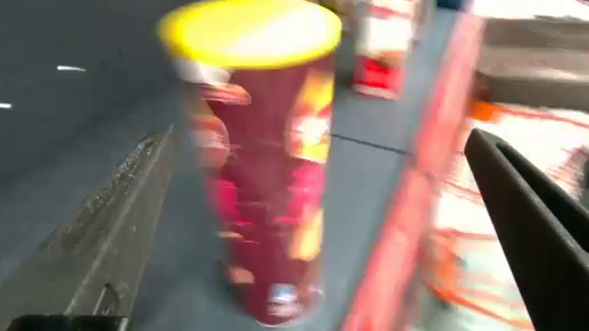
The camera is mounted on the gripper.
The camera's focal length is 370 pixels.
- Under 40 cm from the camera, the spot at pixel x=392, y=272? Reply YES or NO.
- YES
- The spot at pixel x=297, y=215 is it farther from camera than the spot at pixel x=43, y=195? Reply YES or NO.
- NO
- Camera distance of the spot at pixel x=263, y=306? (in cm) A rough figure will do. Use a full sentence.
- Along the camera's viewing axis, the spot at pixel x=263, y=306 is 26 cm out.
